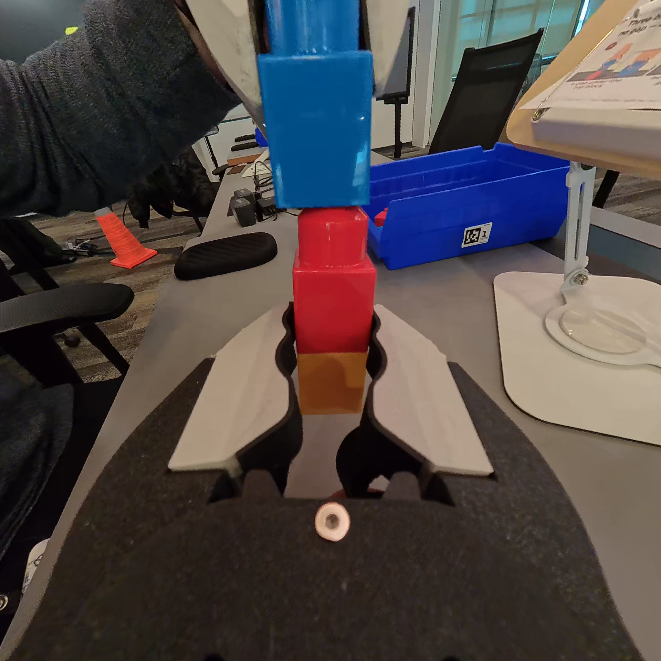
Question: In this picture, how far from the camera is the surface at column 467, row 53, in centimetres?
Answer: Approx. 113.7 centimetres

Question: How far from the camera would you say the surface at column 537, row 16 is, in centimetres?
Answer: Approx. 379.7 centimetres

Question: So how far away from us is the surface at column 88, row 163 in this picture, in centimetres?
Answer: Approx. 24.7 centimetres

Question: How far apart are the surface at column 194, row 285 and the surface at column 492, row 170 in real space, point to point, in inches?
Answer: Approx. 23.1 inches

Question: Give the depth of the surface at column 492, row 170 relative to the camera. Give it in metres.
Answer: Approx. 0.530 metres

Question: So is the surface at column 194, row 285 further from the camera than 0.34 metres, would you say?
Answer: Yes

